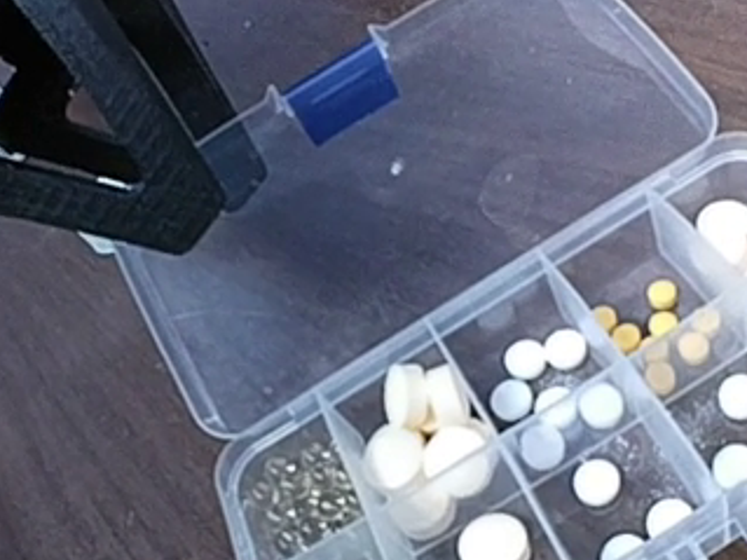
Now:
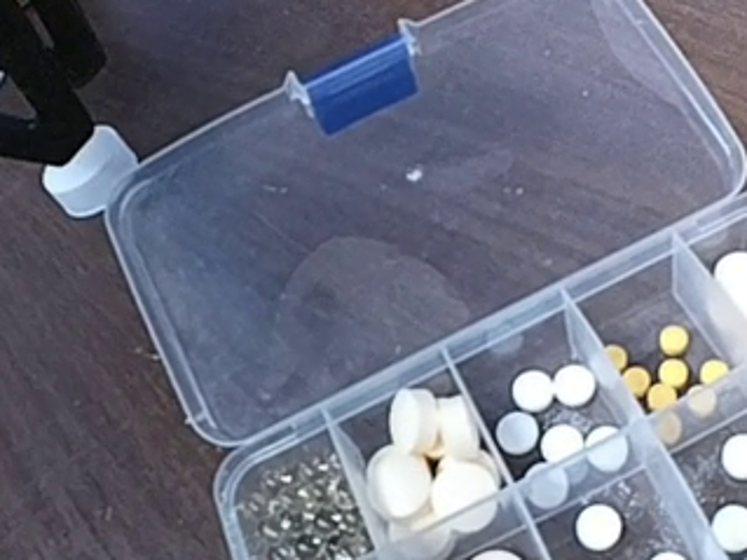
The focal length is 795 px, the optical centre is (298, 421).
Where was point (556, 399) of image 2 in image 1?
[549, 364]
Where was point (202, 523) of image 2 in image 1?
[215, 517]
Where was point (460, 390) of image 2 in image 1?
[446, 359]
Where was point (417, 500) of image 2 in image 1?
[411, 470]
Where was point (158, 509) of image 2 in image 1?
[175, 509]
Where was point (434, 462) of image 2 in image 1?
[428, 435]
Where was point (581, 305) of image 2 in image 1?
[562, 268]
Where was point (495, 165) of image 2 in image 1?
[485, 157]
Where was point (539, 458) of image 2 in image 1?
[531, 418]
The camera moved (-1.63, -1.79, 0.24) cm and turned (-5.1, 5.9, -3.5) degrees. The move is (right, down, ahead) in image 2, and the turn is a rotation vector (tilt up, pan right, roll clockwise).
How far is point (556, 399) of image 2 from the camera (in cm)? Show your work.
Match in image 1: (549, 364)
Lens distortion: too large to triangulate
Depth by eye ≈ 14.8 cm
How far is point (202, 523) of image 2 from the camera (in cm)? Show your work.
Match in image 1: (215, 517)
Lens distortion: small
Corrected for the turn = (215, 517) rotated by (5.1, -5.9, 3.5) degrees = (128, 439)
Parallax in y = 439 − 523 = -84 px
Pixels from centre = 439 − 421 = 18 px
Depth = (focal length × move down − pixels from centre × move ahead) ÷ parallax = (795 × (-1.79) − 18 × 0.24) ÷ (-84) = (-1423.05 − 4.32) ÷ (-84) = -1427.37 ÷ (-84) = 17.0 cm
